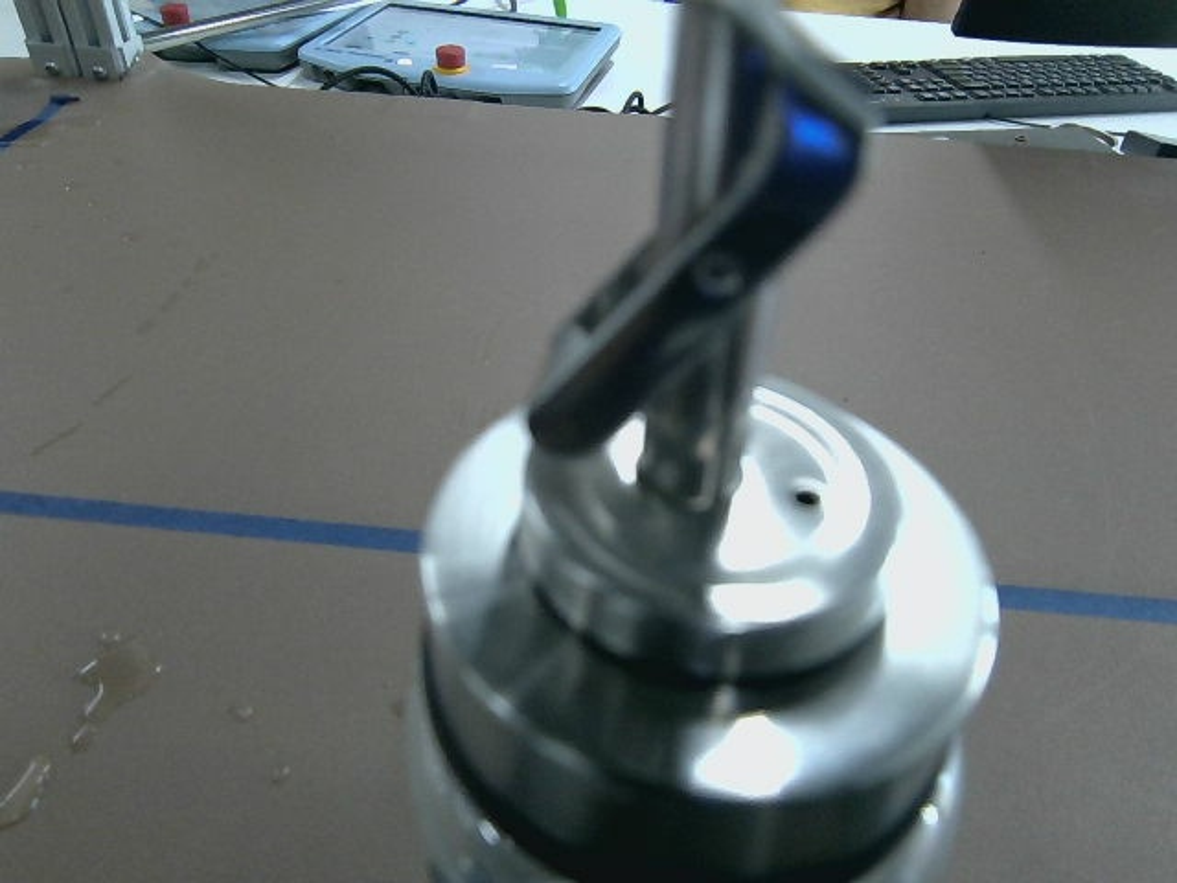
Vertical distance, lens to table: 22 centimeters
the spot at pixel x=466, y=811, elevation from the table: 10 centimeters
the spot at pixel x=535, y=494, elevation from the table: 13 centimeters
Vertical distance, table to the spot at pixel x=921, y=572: 13 centimeters
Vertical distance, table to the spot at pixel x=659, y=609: 13 centimeters
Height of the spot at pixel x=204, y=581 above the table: 0 centimeters
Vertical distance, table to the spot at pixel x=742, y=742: 12 centimeters
